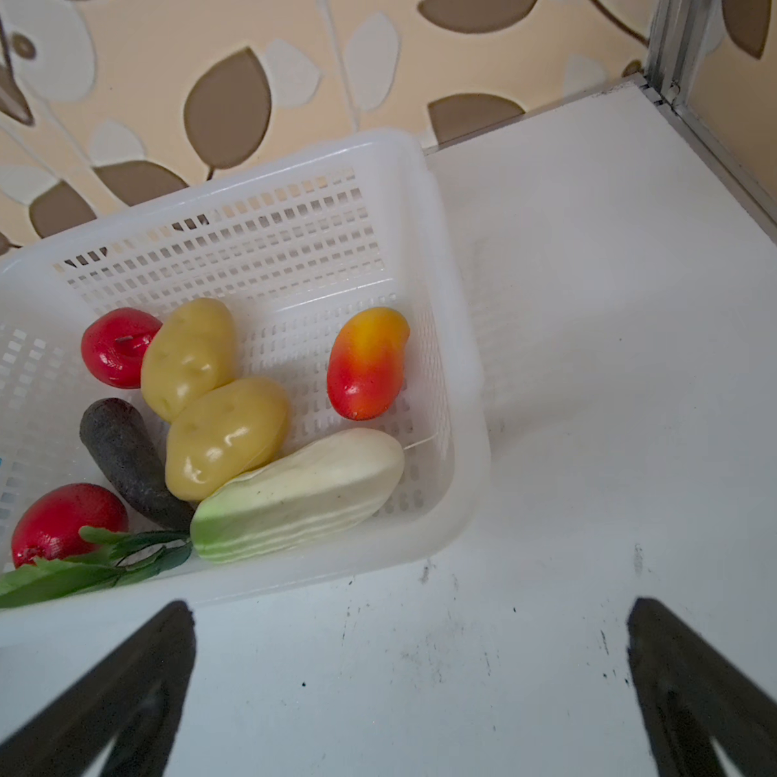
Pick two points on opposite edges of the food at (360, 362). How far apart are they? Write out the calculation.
Real span ≈ 4.9 cm
Opposite edges: (329, 358), (402, 368)
Apparent span = sqrt((402 - 329)^2 + (368 - 358)^2) = 74 px
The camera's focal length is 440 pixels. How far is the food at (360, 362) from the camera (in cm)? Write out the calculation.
Distance from the camera = focal length * real span / apparent span = 440 * 4.9 / 74 = 29.1 cm
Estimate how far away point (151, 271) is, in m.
0.350
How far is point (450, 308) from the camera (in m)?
0.214
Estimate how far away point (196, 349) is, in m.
0.312
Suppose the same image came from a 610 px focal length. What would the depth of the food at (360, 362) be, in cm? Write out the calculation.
Distance from the camera = focal length * real span / apparent span = 610 * 4.9 / 74 = 40.4 cm
